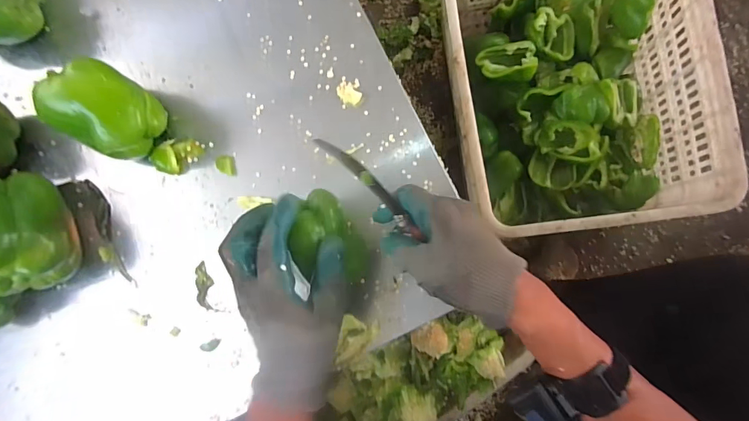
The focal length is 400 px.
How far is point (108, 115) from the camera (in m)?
0.407
